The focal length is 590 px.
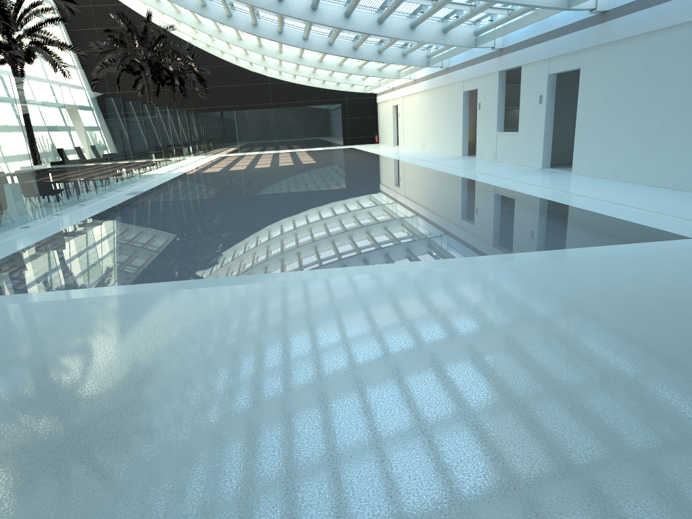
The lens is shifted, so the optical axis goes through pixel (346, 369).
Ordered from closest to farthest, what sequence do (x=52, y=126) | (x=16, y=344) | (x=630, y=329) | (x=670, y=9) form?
(x=630, y=329) → (x=16, y=344) → (x=670, y=9) → (x=52, y=126)

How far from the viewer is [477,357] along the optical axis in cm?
373

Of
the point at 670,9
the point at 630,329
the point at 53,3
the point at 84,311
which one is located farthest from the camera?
the point at 53,3

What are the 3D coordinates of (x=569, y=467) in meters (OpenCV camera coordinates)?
(0.95, 0.42, 2.52)

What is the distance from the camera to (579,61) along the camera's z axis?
43.4ft

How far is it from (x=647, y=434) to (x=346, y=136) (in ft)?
138

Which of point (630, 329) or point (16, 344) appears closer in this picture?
point (630, 329)

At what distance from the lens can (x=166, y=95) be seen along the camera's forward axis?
39097 mm

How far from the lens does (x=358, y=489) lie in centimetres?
246

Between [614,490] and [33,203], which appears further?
[33,203]

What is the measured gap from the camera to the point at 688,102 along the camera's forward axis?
32.3 feet

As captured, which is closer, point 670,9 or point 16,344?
point 16,344

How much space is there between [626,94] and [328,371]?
36.5 ft

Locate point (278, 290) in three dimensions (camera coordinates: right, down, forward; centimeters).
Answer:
(-63, -74, 554)

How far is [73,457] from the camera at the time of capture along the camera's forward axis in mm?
2848

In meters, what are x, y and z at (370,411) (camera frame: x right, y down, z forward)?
(0.13, 0.23, 3.11)

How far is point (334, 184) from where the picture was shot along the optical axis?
1548 centimetres

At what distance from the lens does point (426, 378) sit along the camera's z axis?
11.4 ft

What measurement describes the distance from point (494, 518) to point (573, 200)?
924 centimetres

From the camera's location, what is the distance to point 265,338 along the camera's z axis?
4310 millimetres

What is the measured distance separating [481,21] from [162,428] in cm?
1828

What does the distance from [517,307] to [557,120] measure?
45.9 feet

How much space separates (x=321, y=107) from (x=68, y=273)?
36.0 meters
